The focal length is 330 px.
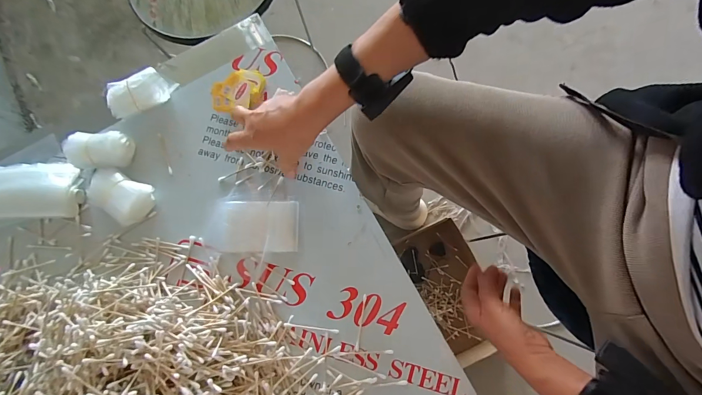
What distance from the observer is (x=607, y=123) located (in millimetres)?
362

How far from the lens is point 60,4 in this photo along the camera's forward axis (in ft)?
3.67

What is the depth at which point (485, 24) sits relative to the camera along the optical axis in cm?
30.4

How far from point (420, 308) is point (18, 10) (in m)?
1.51

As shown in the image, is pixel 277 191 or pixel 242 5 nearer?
pixel 277 191

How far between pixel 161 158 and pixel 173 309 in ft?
0.74

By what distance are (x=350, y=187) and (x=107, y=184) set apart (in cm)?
33.8

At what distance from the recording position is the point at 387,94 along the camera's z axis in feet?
1.22

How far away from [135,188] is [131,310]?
0.541 ft

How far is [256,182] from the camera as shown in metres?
0.48

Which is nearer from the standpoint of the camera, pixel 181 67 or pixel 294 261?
pixel 294 261

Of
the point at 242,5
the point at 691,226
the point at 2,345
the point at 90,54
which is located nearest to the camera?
the point at 691,226

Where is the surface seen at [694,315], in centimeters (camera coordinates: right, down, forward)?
(28.8, 9.9, 28.0)

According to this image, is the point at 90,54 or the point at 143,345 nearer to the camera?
the point at 143,345

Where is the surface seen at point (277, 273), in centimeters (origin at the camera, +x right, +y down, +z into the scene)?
(-10.0, 10.4, 45.8)

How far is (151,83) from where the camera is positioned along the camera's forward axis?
1.624 feet

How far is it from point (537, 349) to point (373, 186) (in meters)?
0.41

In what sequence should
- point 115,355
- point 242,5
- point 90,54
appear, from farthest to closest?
point 90,54
point 242,5
point 115,355

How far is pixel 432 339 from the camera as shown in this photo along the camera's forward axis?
42.9 cm

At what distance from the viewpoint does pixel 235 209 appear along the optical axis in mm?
465

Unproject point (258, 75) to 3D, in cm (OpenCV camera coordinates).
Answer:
(-14.0, -18.5, 50.7)

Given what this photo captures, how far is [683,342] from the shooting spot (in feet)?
0.98

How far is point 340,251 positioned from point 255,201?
13.8cm
